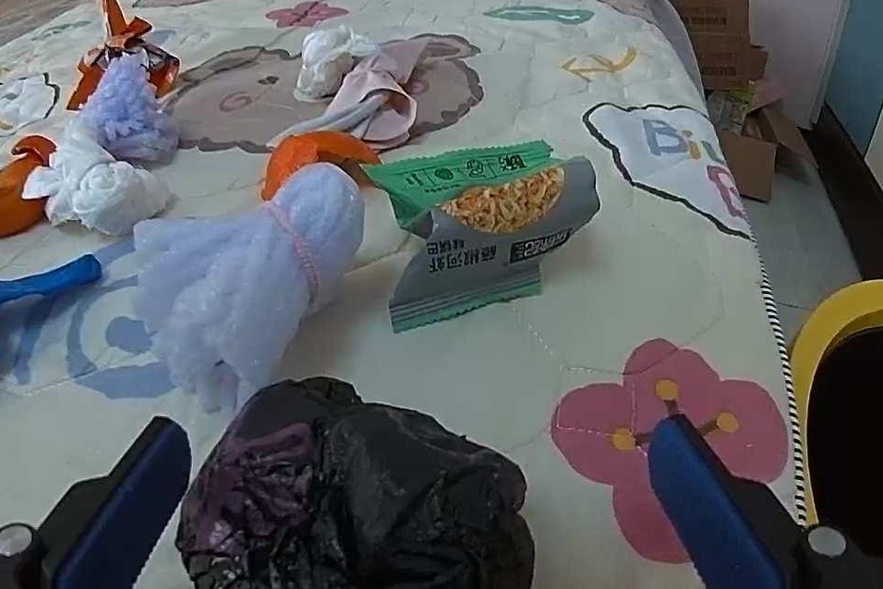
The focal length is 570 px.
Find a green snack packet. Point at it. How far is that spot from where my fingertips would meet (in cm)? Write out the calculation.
Where the fingertips would meet: at (426, 413), depth ≈ 12.9 cm
Green snack packet: at (488, 227), depth ≈ 18.3 cm
Ahead = object depth − fingertip depth = 18.3 − 12.9 = 5.4 cm
Right of the fingertips ≈ 2.0 cm
Down from the fingertips ≈ -4.6 cm
Total distance = √(ahead² + right² + down²) = √(5.4² + 2.0² + (-4.6)²) = 7.4 cm
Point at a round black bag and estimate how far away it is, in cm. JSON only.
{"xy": [349, 531], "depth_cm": 9.0}
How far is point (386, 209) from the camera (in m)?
0.254
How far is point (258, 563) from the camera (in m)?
0.092
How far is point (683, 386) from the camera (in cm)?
18.1
